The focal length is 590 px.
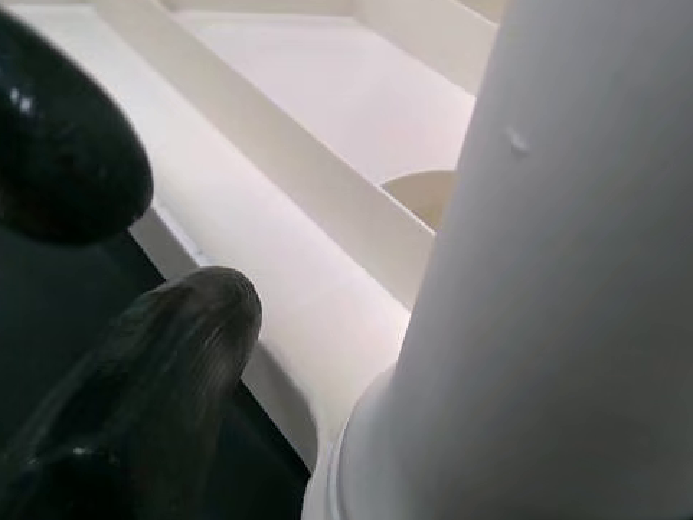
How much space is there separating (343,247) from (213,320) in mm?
74

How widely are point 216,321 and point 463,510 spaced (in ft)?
0.124

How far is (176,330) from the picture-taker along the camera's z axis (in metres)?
0.072

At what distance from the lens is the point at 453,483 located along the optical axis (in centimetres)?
6.3

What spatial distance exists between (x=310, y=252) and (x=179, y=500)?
86 millimetres

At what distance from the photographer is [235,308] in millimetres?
83

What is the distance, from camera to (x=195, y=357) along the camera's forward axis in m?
0.071

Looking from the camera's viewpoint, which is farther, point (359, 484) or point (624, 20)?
point (359, 484)

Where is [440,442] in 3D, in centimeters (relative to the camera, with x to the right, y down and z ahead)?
(1.0, 2.0, 6.3)

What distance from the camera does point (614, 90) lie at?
0.048 m

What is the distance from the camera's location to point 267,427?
113 mm

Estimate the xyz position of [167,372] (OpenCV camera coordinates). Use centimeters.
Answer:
(-2.0, 1.2, 6.7)

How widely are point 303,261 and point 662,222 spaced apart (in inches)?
3.96

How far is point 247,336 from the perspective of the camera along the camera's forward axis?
86 millimetres

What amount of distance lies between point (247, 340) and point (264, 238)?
0.063 meters

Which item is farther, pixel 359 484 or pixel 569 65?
pixel 359 484

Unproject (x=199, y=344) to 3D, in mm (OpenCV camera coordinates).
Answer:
(-18, 10, 73)

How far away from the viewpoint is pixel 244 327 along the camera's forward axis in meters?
0.085

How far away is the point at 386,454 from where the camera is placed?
0.073m
